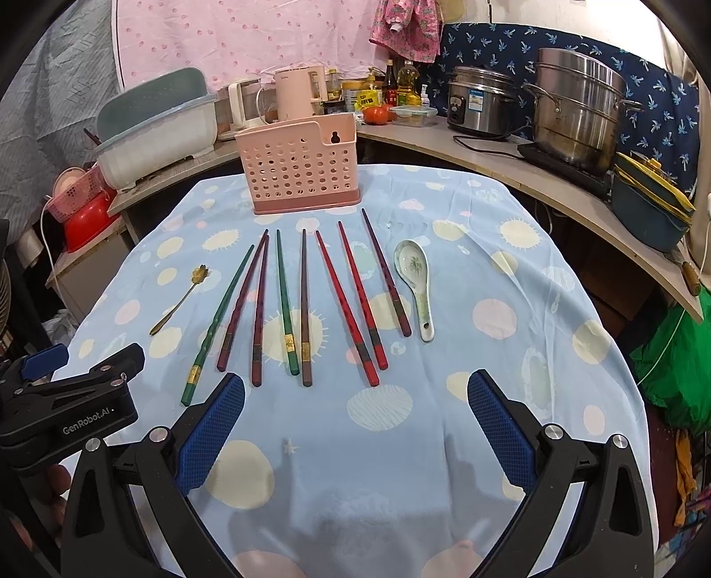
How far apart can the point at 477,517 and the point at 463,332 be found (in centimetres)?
16.2

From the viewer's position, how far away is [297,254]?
0.339 metres

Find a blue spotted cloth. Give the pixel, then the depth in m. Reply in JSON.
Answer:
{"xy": [444, 400], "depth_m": 0.195}

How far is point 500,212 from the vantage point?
0.378 metres

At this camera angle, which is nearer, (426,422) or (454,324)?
(426,422)

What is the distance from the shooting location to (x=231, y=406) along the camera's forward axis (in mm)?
94

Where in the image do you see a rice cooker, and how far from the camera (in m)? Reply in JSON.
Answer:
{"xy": [480, 107], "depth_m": 0.682}

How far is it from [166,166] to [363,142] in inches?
27.73

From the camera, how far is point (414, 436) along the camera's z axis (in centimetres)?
17.6

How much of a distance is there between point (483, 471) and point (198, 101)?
0.931 metres

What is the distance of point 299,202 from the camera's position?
42.6 cm

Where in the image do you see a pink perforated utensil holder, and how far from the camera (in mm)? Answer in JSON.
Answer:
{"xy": [301, 177], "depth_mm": 396}

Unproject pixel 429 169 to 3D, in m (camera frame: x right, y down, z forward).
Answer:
(0.145, -0.263, 0.503)

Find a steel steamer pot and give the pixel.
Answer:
[577, 107]

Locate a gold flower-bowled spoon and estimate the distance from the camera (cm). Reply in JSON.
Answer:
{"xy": [180, 299], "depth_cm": 29.4}

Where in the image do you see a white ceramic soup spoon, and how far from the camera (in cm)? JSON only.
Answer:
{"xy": [415, 280], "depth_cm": 29.2}

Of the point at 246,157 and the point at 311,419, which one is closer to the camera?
the point at 311,419

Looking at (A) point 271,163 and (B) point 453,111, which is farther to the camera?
(B) point 453,111

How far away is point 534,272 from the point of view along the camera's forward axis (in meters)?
0.268

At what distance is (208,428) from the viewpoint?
0.075 meters

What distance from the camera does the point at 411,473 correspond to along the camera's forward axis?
15.6 centimetres

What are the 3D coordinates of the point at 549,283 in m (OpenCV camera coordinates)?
(0.212, -0.017, 0.252)

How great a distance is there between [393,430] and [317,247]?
0.244 meters
